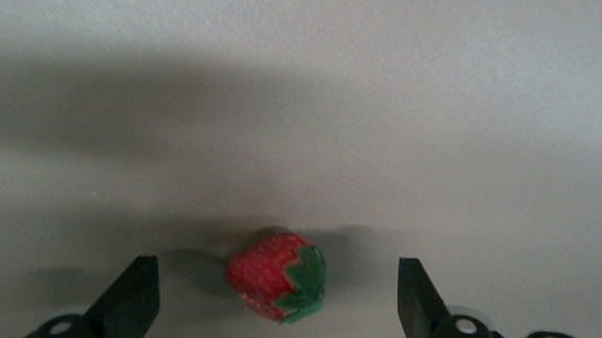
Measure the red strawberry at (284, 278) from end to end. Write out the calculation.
Real size: about 3.3 cm
Edge pixels: (243, 299), (323, 259)
Apparent size = sqrt((323 - 243)^2 + (299 - 259)^2) = 89 px
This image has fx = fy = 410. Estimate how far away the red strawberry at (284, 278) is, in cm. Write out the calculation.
Distance from the camera = focal length * real size / apparent size = 410 * 3.3 / 89 = 15.2 cm
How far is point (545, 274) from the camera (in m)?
0.23
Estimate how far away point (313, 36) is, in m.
0.15
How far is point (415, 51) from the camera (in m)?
0.17
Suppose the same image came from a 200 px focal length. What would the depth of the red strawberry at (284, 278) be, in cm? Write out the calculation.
Distance from the camera = focal length * real size / apparent size = 200 * 3.3 / 89 = 7.4 cm
